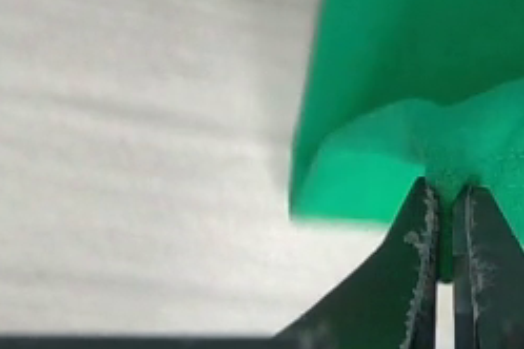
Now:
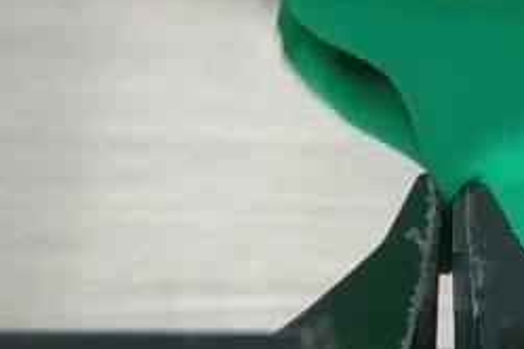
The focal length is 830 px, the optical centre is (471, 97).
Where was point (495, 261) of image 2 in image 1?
on the gripper
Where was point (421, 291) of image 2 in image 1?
on the gripper
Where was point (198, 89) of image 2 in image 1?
out of view
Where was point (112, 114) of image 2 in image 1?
out of view
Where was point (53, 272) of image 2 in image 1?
out of view
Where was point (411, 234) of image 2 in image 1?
on the gripper
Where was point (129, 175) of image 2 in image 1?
out of view
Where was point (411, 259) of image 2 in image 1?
on the gripper
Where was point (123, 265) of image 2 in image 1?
out of view
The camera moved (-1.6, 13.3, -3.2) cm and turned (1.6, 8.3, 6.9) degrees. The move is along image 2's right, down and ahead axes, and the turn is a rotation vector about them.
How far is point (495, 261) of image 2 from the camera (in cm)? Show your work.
Match in image 1: it moves with the camera, so can't triangulate
Estimated depth ≈ 10.4 cm
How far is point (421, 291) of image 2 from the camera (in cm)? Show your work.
Match in image 1: it moves with the camera, so can't triangulate
Estimated depth ≈ 9.4 cm
